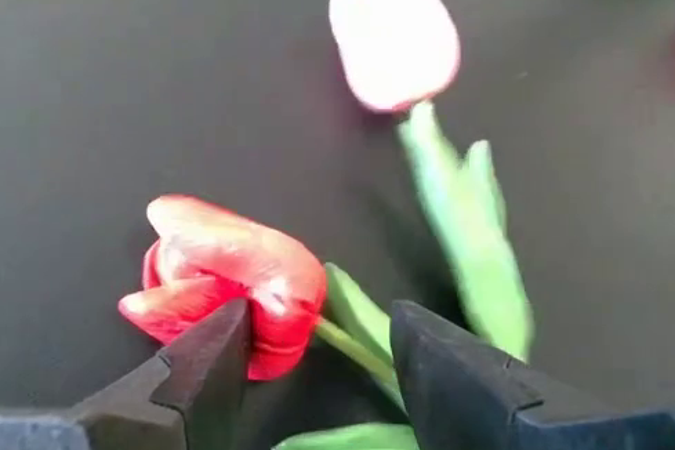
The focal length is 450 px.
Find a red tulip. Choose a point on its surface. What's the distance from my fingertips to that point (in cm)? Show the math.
Where the fingertips would meet: pixel (325, 323), depth ≈ 11.0 cm
Red tulip: pixel (228, 285), depth ≈ 10.2 cm
Ahead = object depth - fingertip depth = 10.2 - 11.0 = -0.8 cm
Right of the fingertips ≈ -2.3 cm
Down from the fingertips ≈ -1.0 cm
Straight-line distance = √(ahead² + right² + down²) = √((-0.8)² + (-2.3)² + (-1.0)²) = 2.6 cm
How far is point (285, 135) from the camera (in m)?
0.136
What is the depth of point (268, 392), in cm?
11.1
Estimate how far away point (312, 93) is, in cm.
14.5
